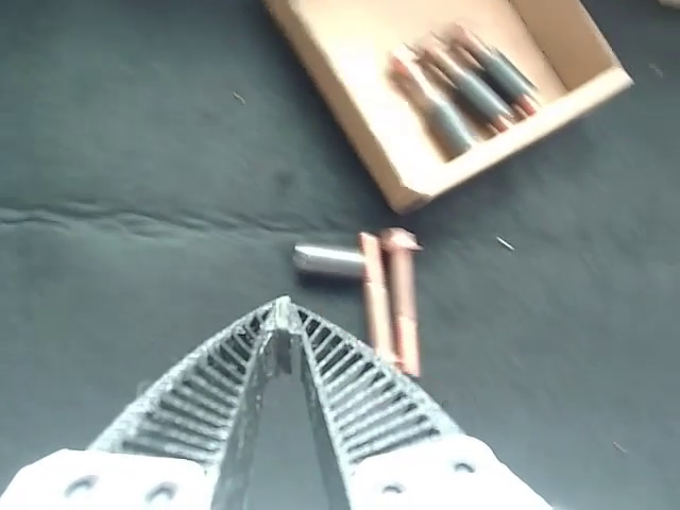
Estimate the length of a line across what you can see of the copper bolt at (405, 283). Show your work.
True size ≈ 7.9 cm
Endpoints: (398, 228), (419, 375)
Size in pixels = √((419 − 398)² + (375 − 228)²) = 148 px
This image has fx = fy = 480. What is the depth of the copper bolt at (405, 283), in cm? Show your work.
Distance from the camera = focal length × true size / size in pixels = 480 × 7.9 / 148 = 25.6 cm
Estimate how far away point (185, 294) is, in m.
0.240
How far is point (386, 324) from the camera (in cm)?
25.4
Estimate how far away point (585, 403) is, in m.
0.272
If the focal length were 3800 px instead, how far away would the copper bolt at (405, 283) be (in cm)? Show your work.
Distance from the camera = focal length × true size / size in pixels = 3800 × 7.9 / 148 = 202.8 cm
